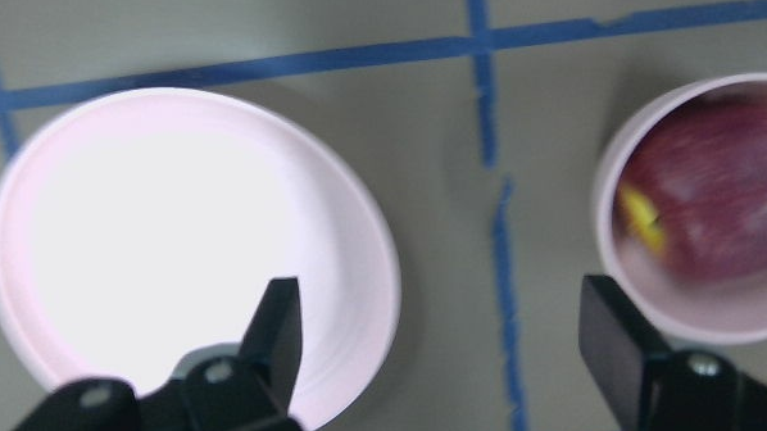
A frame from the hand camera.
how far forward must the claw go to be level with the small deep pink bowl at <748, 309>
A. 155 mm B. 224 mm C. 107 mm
C. 107 mm
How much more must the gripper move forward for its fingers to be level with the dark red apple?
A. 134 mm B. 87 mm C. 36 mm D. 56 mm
B. 87 mm
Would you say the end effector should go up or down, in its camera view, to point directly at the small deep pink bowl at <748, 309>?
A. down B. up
A. down
